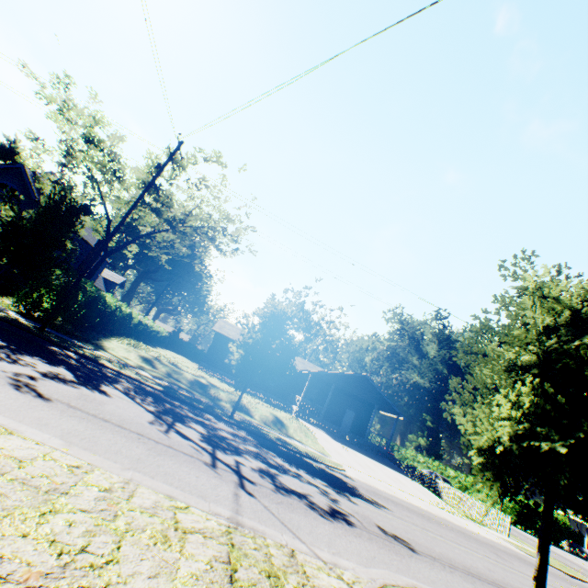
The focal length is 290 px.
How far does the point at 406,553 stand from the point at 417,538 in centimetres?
224

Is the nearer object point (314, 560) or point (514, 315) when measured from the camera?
point (314, 560)

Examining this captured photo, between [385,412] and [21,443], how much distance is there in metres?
33.9

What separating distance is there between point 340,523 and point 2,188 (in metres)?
36.8

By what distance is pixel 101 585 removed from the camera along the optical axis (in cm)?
244

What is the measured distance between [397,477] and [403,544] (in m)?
16.4

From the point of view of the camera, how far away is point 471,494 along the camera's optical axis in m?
38.2

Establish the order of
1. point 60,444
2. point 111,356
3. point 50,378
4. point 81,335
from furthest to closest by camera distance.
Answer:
point 81,335 > point 111,356 > point 50,378 > point 60,444

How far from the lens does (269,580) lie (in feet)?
11.6

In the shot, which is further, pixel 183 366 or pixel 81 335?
pixel 183 366

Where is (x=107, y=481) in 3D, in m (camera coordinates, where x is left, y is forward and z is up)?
(2.53, 3.99, -2.55)

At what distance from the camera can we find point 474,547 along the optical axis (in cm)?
1137

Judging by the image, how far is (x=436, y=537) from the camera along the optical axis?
10.1m

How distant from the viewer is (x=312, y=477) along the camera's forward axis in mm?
10242

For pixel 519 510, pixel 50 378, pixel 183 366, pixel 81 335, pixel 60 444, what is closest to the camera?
pixel 60 444

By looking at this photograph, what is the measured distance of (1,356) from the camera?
24.0 ft

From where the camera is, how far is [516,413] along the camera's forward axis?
5.21 m

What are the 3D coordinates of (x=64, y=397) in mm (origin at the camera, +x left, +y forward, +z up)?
(5092, 6531, -2296)

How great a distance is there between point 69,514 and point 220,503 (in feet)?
8.35

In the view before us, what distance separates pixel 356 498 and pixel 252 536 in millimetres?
7241

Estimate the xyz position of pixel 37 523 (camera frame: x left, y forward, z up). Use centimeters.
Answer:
(239, 274, -213)

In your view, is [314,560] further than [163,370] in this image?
No

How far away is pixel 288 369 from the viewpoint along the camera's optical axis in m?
14.7
